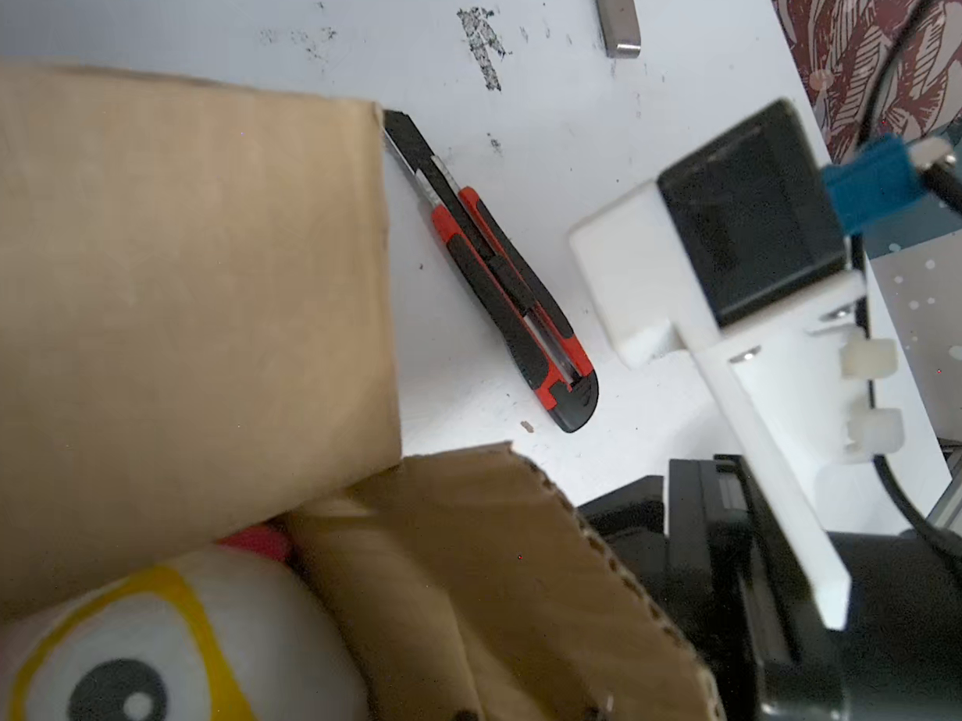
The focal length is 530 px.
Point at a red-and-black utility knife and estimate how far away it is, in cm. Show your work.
Pixel: (536, 329)
Opposite edges: (466, 279), (516, 249)
Size in the image = sqrt((516 - 466)^2 + (279 - 249)^2) = 58 px
Real size: about 3.4 cm
Depth = focal length * real size / size in the image = 530 * 3.4 / 58 = 31.1 cm
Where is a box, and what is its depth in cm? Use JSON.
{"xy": [88, 329], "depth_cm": 7.0}
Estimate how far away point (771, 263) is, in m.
0.10
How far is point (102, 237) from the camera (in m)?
0.07
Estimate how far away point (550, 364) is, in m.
0.30
